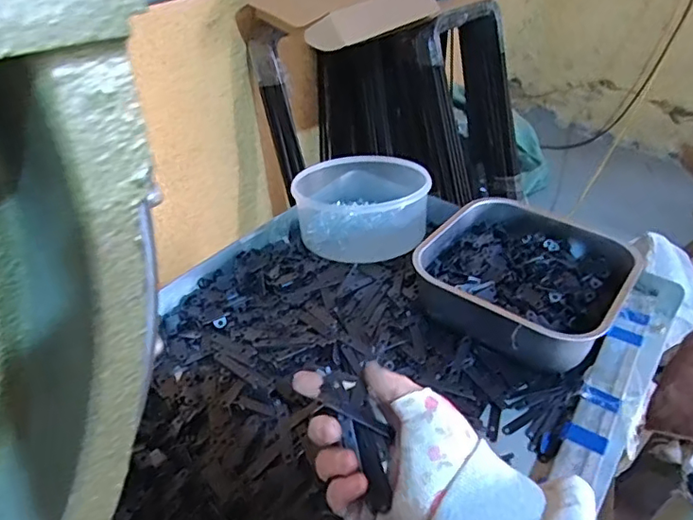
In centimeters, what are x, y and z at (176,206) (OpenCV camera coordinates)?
(-41.8, -13.1, 139.2)

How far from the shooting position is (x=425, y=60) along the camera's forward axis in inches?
57.87

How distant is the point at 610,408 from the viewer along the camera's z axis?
17.56 inches

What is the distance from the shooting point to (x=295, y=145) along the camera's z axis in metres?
1.468

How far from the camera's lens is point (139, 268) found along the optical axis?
0.123m

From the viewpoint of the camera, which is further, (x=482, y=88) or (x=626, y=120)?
(x=626, y=120)

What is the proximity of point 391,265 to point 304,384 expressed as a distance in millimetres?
235

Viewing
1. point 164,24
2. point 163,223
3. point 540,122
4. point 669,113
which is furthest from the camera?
point 540,122

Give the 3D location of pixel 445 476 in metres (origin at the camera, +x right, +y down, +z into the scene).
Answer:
(0.056, 0.121, 0.317)

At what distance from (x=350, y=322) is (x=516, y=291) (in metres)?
0.156

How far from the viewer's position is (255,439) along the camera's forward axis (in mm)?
431

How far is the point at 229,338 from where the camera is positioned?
511 mm

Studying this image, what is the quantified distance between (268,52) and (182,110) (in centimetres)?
26.0

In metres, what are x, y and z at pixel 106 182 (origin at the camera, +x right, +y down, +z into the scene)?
(-0.047, -0.015, 0.110)

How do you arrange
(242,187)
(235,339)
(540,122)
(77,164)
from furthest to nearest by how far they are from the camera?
(540,122) > (242,187) > (235,339) > (77,164)

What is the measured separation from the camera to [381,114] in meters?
1.588

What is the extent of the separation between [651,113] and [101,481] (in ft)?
8.878

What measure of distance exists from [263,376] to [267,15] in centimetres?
111.1

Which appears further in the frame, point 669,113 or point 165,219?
point 669,113

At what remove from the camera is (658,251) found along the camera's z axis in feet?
5.211

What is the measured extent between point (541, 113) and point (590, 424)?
248.2 centimetres

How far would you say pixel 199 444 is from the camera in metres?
0.429

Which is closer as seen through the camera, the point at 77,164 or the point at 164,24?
the point at 77,164
